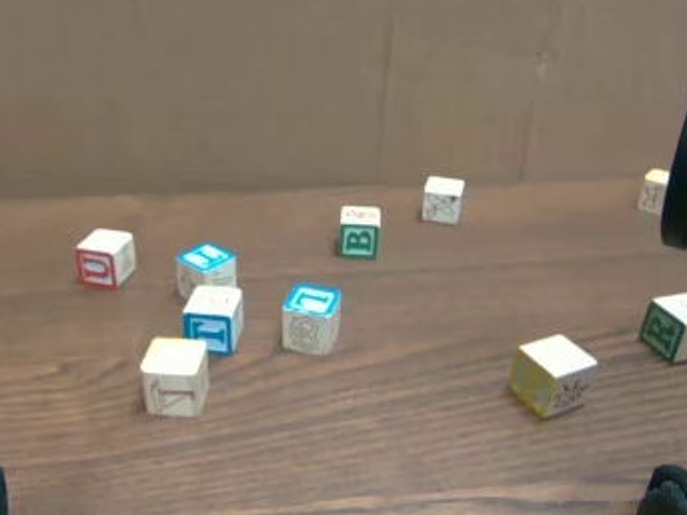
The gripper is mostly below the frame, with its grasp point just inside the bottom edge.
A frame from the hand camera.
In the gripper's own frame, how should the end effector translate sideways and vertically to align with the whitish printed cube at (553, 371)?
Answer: To line the gripper up with the whitish printed cube at (553, 371) in its own frame, it should move 5 in right and 5 in down.
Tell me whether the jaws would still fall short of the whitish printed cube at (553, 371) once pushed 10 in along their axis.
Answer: Nope
